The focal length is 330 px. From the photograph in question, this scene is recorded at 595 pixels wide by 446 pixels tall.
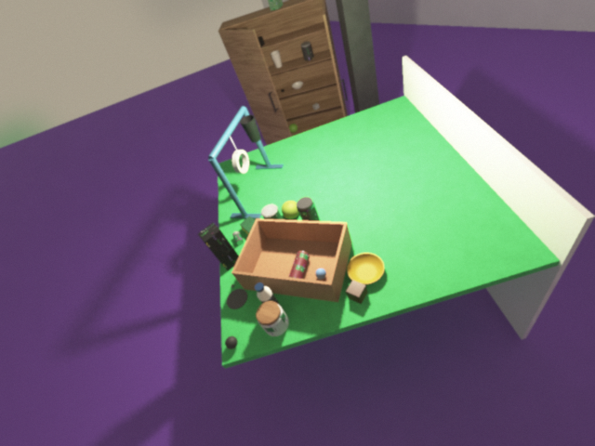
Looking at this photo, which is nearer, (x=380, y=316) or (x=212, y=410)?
(x=380, y=316)

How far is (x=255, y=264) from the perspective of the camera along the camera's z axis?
134.2 cm

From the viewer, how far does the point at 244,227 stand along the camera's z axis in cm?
146.1

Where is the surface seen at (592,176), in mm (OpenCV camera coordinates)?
(1679, -267, 1878)

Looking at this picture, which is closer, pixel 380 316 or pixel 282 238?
pixel 380 316

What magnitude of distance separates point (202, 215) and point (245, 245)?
1487mm

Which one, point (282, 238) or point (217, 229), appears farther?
point (282, 238)

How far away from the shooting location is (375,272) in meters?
1.171

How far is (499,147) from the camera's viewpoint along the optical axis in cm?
113.4

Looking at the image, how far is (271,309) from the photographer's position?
1084mm

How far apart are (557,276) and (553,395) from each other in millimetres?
574

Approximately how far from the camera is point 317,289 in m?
1.110

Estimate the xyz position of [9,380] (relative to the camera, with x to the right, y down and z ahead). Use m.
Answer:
(-1.834, 1.004, 2.104)

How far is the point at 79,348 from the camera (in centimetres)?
211.1

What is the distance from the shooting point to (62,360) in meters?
2.086

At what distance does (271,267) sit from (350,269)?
1.068ft

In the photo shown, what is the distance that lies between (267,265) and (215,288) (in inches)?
36.23

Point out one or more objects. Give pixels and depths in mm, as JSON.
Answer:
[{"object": "cube", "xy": [357, 292], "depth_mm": 1091}, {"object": "cup", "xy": [250, 128], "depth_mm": 1480}, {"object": "jar", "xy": [272, 319], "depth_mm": 1061}, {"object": "coaster", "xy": [237, 298], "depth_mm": 1266}]
